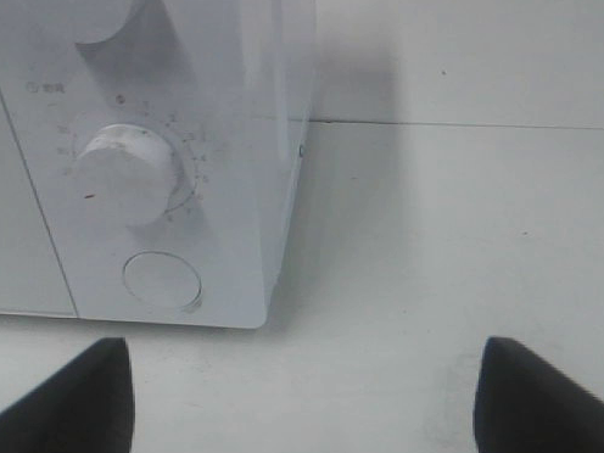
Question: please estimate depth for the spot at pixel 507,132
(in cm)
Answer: 48.7 centimetres

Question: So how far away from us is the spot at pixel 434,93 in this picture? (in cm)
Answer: 54.3 centimetres

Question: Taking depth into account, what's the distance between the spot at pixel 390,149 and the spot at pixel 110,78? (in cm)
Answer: 28.2 centimetres

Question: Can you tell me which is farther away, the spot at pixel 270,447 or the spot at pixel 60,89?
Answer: the spot at pixel 270,447

